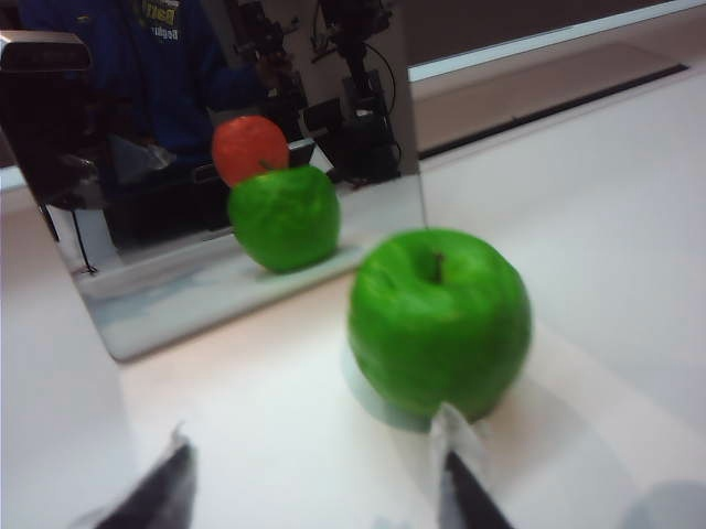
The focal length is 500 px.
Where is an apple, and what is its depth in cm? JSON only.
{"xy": [439, 321], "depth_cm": 18.6}
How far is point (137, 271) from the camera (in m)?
0.246
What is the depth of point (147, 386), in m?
0.248
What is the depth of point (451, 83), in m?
0.528
